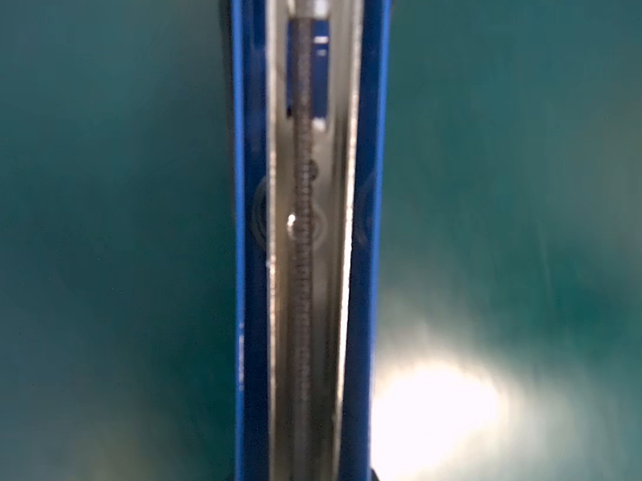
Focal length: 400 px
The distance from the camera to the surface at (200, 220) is 0.086 m.
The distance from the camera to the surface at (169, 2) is 0.079 m.
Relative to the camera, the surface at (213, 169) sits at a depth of 0.085 m.
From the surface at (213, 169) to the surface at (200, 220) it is 0.011 m.
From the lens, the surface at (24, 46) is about 0.076 m away.
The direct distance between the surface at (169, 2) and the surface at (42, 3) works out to 0.024 m.
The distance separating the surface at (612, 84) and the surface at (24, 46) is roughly 0.126 m.
